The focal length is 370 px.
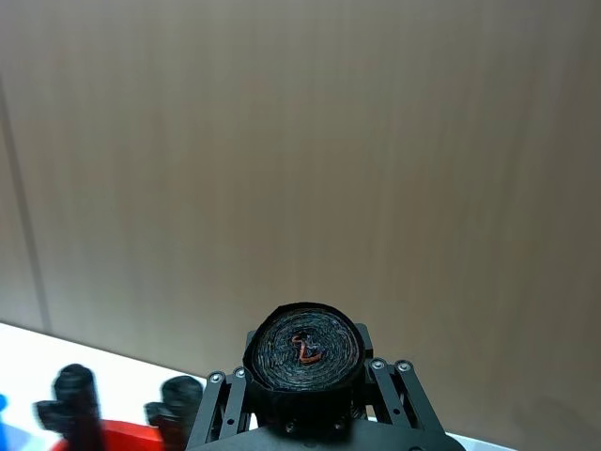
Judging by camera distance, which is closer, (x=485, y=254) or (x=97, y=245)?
(x=485, y=254)

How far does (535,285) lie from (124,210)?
1.767 feet

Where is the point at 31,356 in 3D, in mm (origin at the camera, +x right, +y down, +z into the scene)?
(-448, 219, 613)

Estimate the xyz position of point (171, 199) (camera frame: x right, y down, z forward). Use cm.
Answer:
(-17.5, -3.6, 50.6)

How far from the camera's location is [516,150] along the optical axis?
0.371 m

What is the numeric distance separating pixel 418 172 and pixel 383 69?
114mm

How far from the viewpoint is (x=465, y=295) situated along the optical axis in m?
0.432

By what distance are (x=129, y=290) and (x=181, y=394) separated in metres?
0.292

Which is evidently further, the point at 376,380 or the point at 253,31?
the point at 253,31

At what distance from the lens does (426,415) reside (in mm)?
127

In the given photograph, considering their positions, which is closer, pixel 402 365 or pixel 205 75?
pixel 402 365

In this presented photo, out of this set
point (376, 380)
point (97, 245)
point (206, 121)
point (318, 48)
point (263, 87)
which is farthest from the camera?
point (97, 245)

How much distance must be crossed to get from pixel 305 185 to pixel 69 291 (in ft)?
1.510

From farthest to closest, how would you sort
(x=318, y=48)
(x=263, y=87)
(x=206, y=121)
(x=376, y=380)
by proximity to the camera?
(x=206, y=121) > (x=263, y=87) > (x=318, y=48) > (x=376, y=380)

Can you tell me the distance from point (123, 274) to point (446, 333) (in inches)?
18.63

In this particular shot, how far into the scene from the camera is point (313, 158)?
433 mm

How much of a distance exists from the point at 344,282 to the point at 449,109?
9.20 inches

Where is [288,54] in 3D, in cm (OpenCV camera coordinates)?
(-1.1, -18.9, 40.5)

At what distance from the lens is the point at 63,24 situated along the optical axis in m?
0.472

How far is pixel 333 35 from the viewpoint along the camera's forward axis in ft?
1.266

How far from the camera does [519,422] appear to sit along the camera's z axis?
462mm

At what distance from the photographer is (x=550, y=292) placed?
403 millimetres

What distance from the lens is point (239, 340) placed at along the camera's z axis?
547 millimetres
